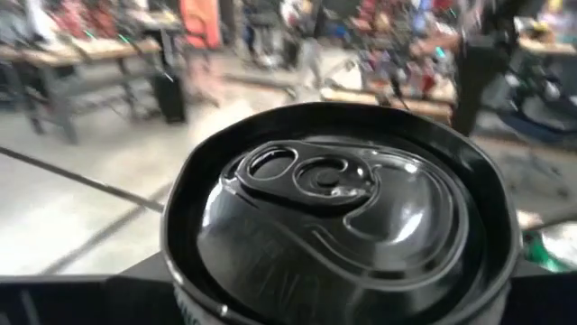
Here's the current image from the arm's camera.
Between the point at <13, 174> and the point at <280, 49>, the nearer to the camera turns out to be the point at <13, 174>.
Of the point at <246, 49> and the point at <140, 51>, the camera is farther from the point at <246, 49>.
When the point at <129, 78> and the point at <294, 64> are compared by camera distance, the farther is the point at <294, 64>.
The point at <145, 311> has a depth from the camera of 0.04 metres.
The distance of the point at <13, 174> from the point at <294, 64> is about 4.47 metres.
